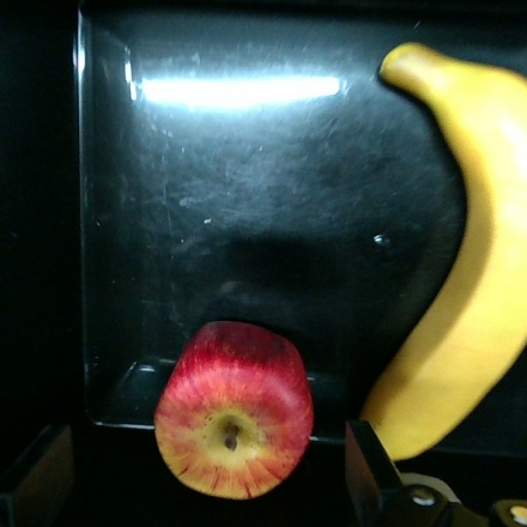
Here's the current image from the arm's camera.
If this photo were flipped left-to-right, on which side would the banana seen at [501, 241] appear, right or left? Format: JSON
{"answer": "left"}

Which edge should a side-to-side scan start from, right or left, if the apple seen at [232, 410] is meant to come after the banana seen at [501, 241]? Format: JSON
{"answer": "right"}

